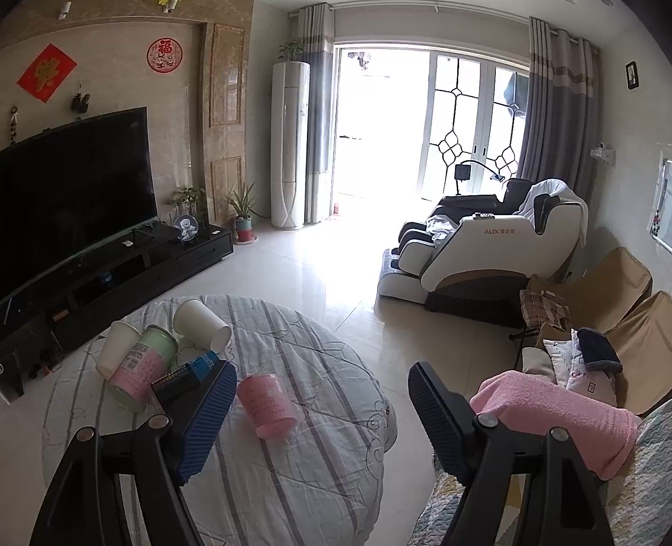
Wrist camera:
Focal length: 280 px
what is distance of pixel x=364, y=57 to the camera
Answer:
Approx. 2.61m
how far behind pixel x=155, y=368, depth-wise, is pixel x=228, y=104?
Answer:
Approx. 1.63m
Which is at a greater distance from the camera, pixel x=364, y=191 or pixel x=140, y=153?
Answer:
Pixel x=364, y=191
Which is the closer of the two, pixel x=144, y=378 or pixel x=387, y=61?
Answer:
Pixel x=144, y=378
Distance of pixel x=140, y=153 relative to pixel x=155, y=368?
Answer:
Approx. 1.74m
